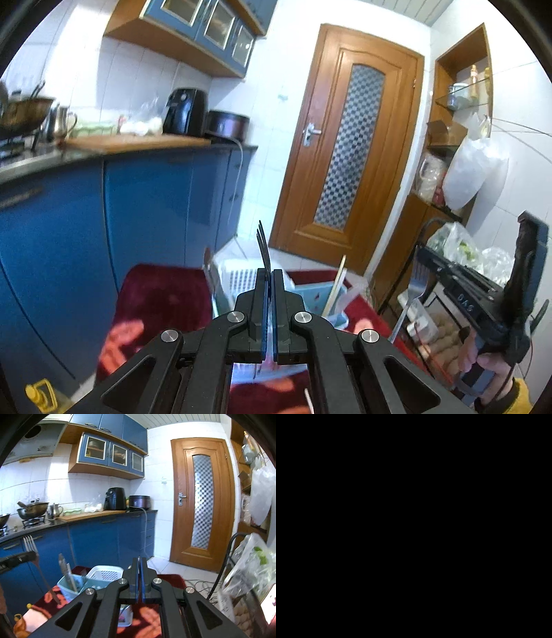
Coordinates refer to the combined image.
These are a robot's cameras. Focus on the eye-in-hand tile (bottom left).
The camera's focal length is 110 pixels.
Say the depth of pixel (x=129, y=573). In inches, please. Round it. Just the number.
4
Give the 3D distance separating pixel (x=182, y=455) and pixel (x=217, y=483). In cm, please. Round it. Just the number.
61
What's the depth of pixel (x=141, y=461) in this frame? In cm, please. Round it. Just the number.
140
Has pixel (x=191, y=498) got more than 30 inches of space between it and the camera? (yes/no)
yes
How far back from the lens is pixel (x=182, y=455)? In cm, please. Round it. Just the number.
108
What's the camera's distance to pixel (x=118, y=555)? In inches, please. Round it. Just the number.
43
